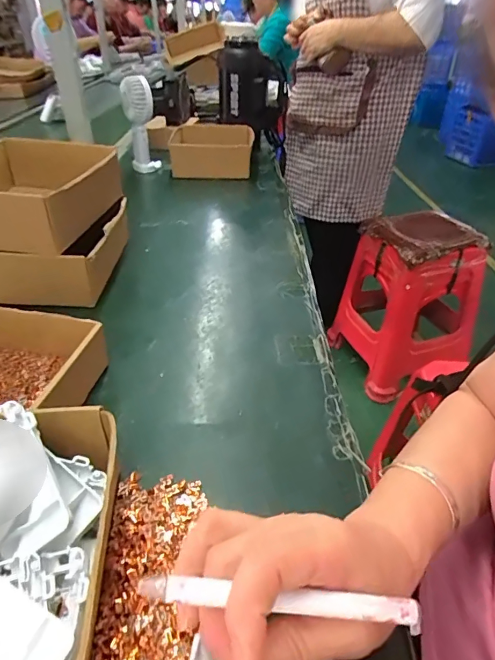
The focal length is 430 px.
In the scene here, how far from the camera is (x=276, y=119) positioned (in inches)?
45.37

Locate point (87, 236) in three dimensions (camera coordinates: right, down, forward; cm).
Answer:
(-19.4, -11.4, 52.4)

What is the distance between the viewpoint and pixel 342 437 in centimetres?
37.6

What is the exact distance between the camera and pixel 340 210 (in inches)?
53.02

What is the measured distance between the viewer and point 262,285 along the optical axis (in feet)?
1.887

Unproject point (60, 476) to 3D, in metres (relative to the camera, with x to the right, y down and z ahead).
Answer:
(-0.121, 0.094, 0.278)

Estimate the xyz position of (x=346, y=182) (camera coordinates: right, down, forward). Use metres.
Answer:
(0.298, -0.446, 1.301)

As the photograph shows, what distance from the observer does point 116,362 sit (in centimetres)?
45.2

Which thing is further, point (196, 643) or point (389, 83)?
point (389, 83)

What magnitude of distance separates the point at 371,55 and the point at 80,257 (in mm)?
1058

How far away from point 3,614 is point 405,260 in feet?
3.858

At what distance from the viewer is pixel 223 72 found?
998 mm

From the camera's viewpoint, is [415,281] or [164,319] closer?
[164,319]

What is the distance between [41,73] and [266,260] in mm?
2160

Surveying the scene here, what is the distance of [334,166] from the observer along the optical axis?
4.246 feet

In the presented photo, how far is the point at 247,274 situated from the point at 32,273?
0.889 feet

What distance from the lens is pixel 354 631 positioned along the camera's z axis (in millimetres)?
193

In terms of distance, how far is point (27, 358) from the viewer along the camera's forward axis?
44.2 centimetres

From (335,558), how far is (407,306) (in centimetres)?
114.8

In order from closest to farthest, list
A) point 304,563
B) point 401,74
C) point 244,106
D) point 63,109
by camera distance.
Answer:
point 304,563 < point 244,106 < point 401,74 < point 63,109

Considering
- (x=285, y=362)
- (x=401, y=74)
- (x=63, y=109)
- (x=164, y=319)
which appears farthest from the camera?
(x=63, y=109)

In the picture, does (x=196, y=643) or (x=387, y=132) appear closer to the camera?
(x=196, y=643)

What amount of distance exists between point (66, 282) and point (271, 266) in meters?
0.282
